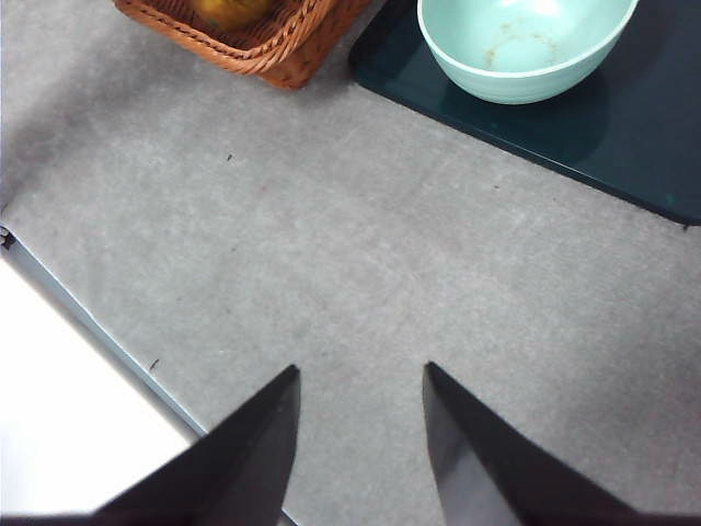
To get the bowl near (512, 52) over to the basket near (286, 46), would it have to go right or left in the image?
Left
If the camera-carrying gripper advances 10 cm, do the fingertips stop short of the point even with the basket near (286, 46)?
Yes
